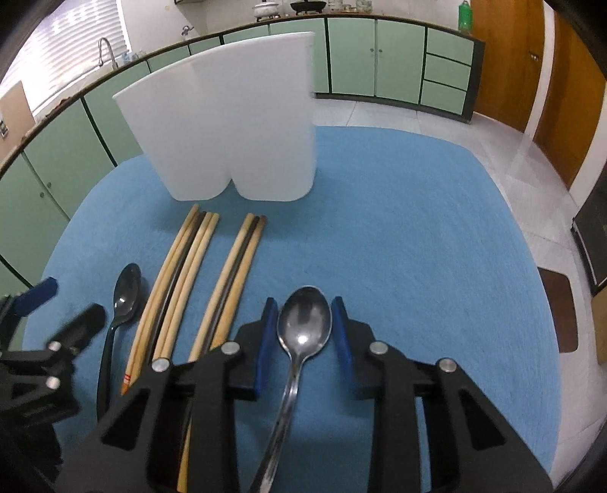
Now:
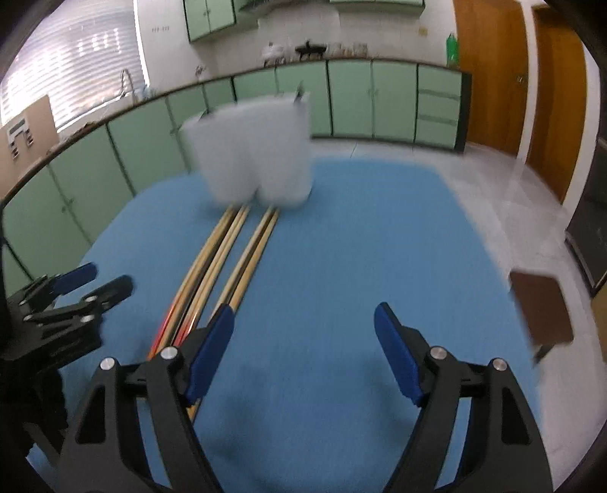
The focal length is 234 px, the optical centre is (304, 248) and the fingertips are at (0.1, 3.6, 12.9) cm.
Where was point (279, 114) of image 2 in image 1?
[272, 55]
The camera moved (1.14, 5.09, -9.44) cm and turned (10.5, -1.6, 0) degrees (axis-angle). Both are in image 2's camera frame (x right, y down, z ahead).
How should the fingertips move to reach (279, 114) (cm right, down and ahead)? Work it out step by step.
Same point in image 1: (272, 55)
Lens distortion: too large to triangulate
Estimated depth ≈ 20.7 cm
Right of the camera ≈ -2.5 cm
Down from the camera ≈ -13.5 cm
From the fingertips = (right, down, depth) − fingertips = (-2.5, -13.5, 20.7) − (0.1, 3.6, 12.9) = (-2.6, -17.1, 7.8) cm
Between the fingers? no
